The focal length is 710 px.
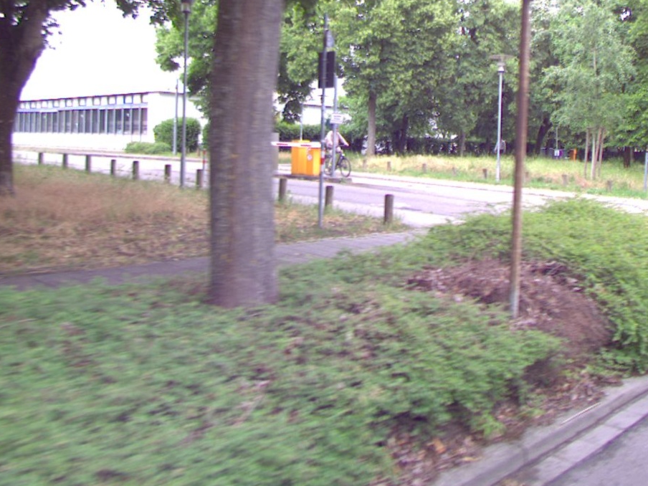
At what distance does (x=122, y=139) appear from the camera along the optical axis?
50506mm

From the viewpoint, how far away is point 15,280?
6749 mm

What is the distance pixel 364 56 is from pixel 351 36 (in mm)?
983

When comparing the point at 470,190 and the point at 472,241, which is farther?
the point at 470,190

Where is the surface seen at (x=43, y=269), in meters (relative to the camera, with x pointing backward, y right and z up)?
(-7.33, -2.81, -0.23)

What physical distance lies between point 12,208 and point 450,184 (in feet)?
51.7

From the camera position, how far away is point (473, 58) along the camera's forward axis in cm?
3534

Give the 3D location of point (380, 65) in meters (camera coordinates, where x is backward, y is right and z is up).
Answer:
(-30.50, 2.52, 7.46)

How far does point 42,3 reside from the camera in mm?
11031

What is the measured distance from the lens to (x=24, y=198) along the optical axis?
10.7m

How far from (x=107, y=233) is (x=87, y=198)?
2.34 m

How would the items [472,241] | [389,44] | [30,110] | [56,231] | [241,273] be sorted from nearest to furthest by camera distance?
[472,241]
[241,273]
[56,231]
[389,44]
[30,110]

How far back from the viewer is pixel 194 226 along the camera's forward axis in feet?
33.1

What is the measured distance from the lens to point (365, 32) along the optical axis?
29031 millimetres

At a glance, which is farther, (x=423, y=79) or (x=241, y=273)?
(x=423, y=79)

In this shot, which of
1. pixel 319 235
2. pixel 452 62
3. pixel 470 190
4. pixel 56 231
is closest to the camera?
pixel 56 231

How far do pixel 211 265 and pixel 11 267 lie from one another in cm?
198

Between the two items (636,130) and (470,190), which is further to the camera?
(636,130)

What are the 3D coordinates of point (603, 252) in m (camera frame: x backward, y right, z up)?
(-5.45, 2.16, -0.07)

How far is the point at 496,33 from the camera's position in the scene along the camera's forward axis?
35.6 meters

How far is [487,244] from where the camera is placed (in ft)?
20.1

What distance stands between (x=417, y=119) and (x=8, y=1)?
36.8 metres

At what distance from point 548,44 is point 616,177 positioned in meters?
18.1
